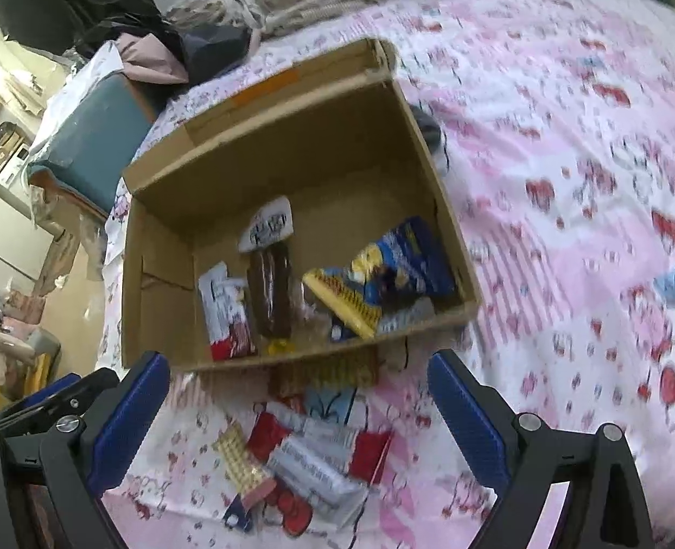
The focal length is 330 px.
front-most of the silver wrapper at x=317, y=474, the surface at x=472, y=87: The silver wrapper at x=317, y=474
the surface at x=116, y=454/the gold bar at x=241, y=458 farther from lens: The gold bar at x=241, y=458
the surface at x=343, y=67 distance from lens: 36.5 cm
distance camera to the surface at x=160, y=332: 29.5 cm
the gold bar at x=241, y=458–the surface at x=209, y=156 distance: 26.4 cm
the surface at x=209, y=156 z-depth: 27.1 cm
